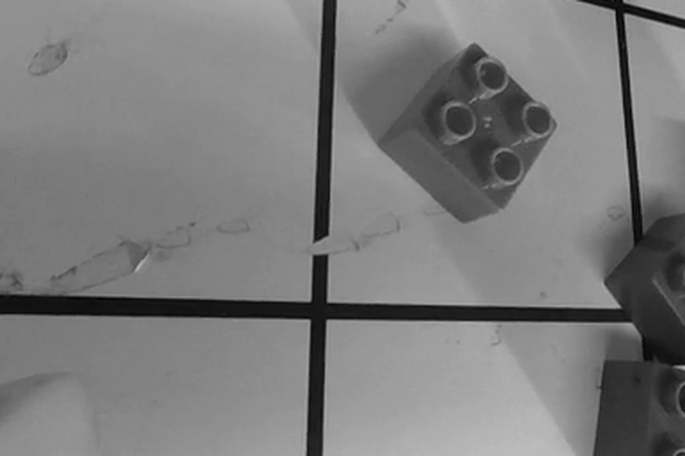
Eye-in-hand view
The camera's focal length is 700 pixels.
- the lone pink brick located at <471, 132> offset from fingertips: Right: 1 cm, up: 0 cm, forward: 8 cm
